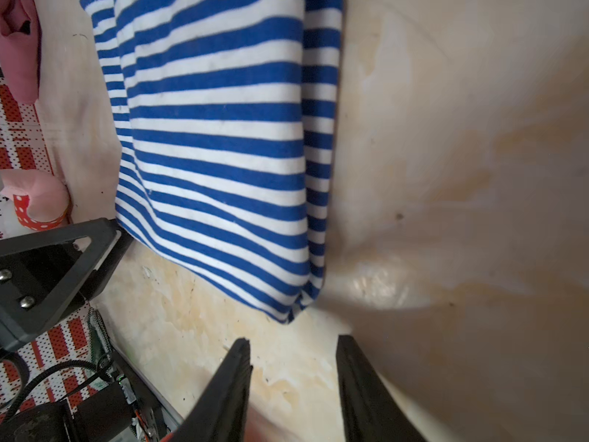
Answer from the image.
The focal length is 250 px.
What horizontal-and-vertical displacement aligns the gripper with the striped cloth at (221, 72)? Answer in inches. Round it. Number only. Use signs: + is right and up.
-1, 4
Guess how far the striped cloth at (221, 72) is from the lens. Answer in inches. Round it. Number only.
3
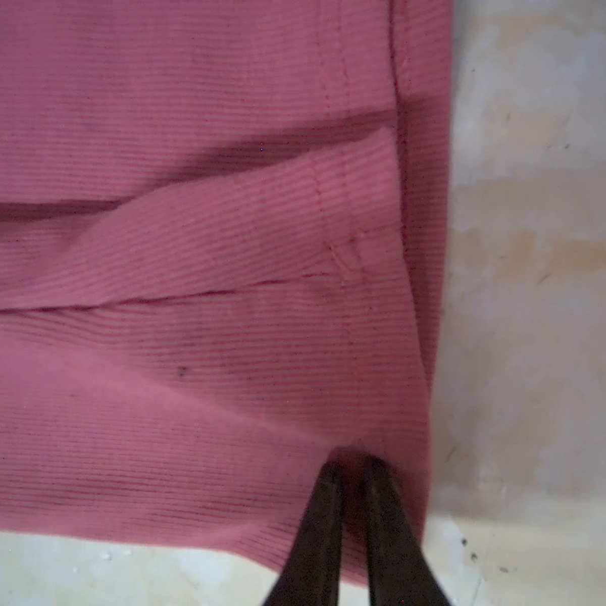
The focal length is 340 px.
What horizontal-and-vertical displacement aligns the gripper with the cloth at (157, 186)? Answer in inches. Round it. Number only. Count right and up as positive.
-2, 3
Guess how far the cloth at (157, 186) is from the lens. Answer in inches. Round it. Number only.
4
